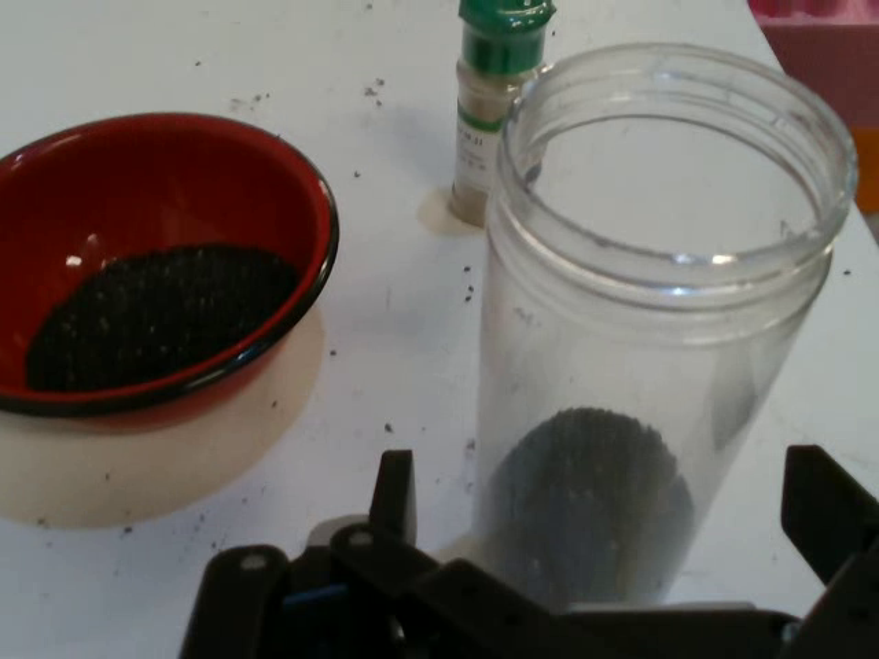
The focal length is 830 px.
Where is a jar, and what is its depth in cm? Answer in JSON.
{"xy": [647, 345], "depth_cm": 13.9}
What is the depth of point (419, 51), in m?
0.494
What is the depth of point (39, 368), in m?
0.325
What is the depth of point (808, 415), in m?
0.321
